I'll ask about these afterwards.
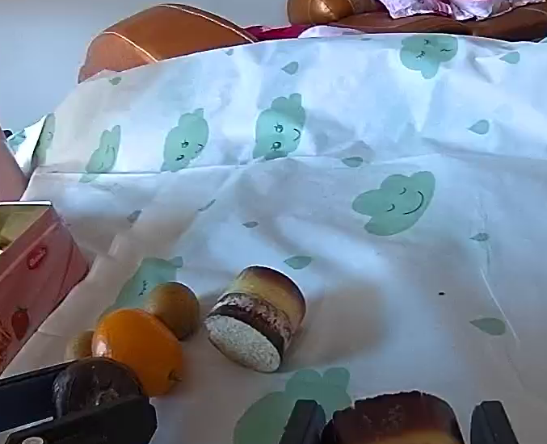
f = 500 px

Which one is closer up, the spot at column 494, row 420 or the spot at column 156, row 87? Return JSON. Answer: {"result": "spot at column 494, row 420"}
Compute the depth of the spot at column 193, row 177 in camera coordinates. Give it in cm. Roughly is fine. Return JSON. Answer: {"result_cm": 38}
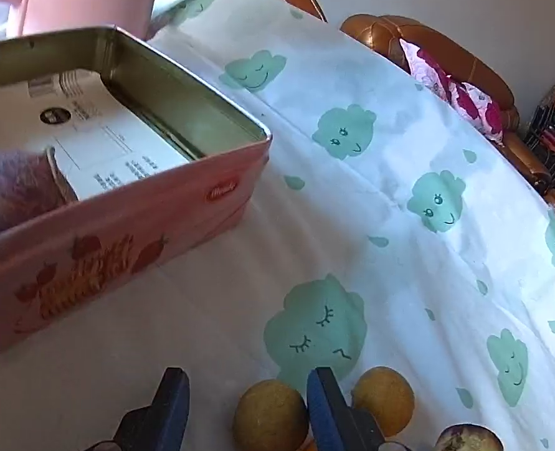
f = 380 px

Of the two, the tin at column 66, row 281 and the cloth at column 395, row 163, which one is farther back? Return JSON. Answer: {"result": "cloth"}
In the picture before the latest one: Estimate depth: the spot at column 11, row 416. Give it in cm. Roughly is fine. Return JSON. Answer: {"result_cm": 16}
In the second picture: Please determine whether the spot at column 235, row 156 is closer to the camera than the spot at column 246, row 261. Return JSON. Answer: {"result": true}
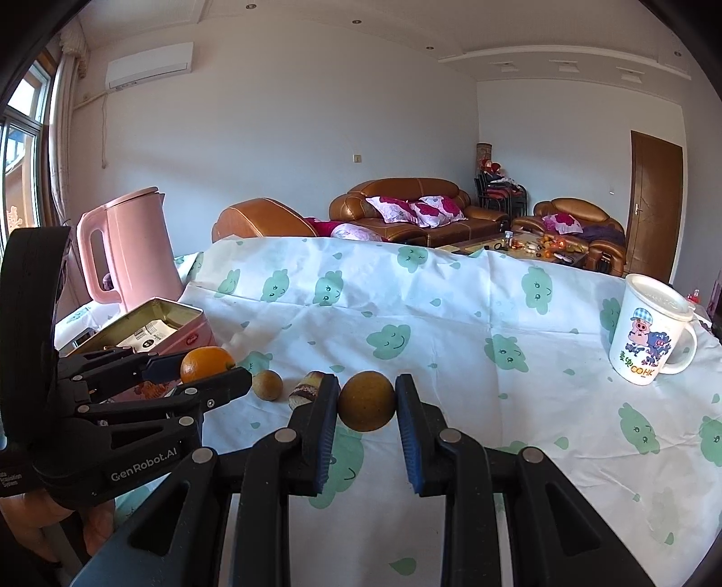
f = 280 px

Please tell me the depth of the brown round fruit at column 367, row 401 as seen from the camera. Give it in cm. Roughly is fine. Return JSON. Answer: {"result_cm": 11}
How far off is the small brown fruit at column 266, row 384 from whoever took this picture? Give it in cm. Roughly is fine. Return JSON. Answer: {"result_cm": 21}
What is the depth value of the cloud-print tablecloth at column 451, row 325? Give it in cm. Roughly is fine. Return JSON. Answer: {"result_cm": 31}
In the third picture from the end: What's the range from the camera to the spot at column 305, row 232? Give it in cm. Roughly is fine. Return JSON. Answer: {"result_cm": 27}
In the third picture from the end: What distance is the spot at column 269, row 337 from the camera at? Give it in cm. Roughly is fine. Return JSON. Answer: {"result_cm": 18}
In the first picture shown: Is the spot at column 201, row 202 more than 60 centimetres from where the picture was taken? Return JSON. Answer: {"result": false}
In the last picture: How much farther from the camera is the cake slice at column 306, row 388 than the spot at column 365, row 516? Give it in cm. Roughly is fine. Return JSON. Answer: {"result_cm": 6}
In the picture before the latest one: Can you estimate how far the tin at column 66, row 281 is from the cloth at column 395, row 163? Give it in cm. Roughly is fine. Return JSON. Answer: {"result_cm": 26}
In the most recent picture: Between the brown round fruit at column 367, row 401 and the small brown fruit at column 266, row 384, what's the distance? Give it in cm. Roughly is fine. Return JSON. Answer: {"result_cm": 13}
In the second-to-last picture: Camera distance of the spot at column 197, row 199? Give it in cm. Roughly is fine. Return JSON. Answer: {"result_cm": 14}
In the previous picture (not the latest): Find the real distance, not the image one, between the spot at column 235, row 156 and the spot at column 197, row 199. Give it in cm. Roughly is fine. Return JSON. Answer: {"result_cm": 2}
